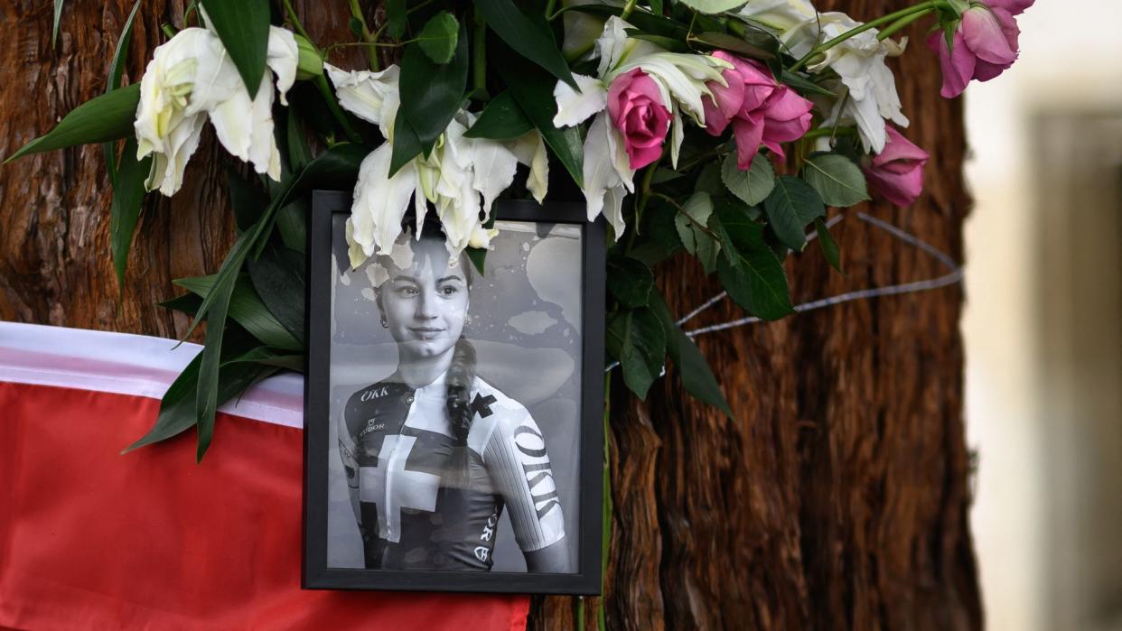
Input: Tell me the actual length of the green leaf near 301,182. In centimetres, please. Return JSON.
Output: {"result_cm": 20.0}
Input: Could you tell me the width of the framed photograph near 458,407, in centimetres? Return JSON.
Output: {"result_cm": 23.6}
Input: Teleop here, how wide is the white lily near 605,134 so I can set the jaws, in centimetres? Return JSON.
Output: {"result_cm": 13.8}
